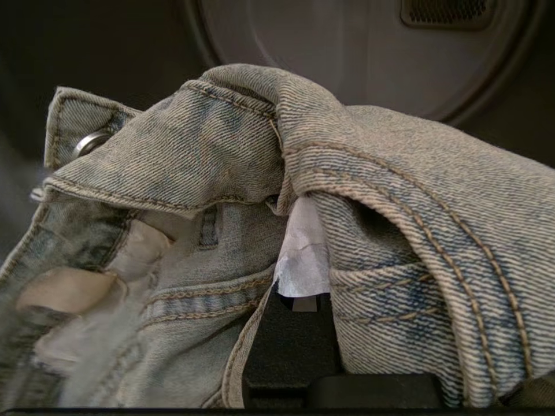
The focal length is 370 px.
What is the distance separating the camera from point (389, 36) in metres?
0.71

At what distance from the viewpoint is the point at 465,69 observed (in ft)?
2.29

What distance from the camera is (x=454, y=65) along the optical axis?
0.70m

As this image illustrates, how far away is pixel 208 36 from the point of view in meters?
0.77

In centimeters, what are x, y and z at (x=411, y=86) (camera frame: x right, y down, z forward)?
(26.7, -24.2, 73.4)

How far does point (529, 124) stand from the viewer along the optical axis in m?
0.64

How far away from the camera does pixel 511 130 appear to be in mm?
665

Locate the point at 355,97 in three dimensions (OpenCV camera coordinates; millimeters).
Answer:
(162, -226, 767)

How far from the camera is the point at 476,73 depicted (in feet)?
2.28

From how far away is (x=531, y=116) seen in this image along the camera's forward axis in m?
0.64

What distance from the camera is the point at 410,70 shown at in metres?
0.72
